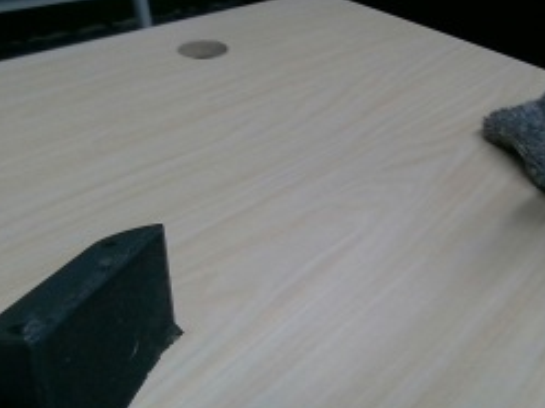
Identify the one closer to the camera: the spot at (x=80, y=196) or the spot at (x=227, y=323). Use a full sentence.
Of the spot at (x=80, y=196) and the spot at (x=227, y=323), the camera is closer to the spot at (x=227, y=323).
From the camera's point of view, which is nearer: the spot at (x=374, y=27) or the spot at (x=357, y=360)? Use a full sentence.
In the comparison between the spot at (x=374, y=27) and the spot at (x=357, y=360), the closer to the camera is the spot at (x=357, y=360).
What distance separates the spot at (x=80, y=196) from the spot at (x=477, y=176)? Use a full sentence.
Taking depth into account, the spot at (x=80, y=196) and the spot at (x=477, y=176) are 26.6 cm apart.
Looking at this photo, what's the depth of the spot at (x=267, y=58)? Use a full sentence.
The spot at (x=267, y=58) has a depth from the camera of 48.2 cm.
quick q: the spot at (x=477, y=176) under 50 cm from the cam? Return a boolean.
True
depth from camera for the spot at (x=69, y=277)
Use a full sentence.
The camera depth at the spot at (x=69, y=277) is 7.7 cm.
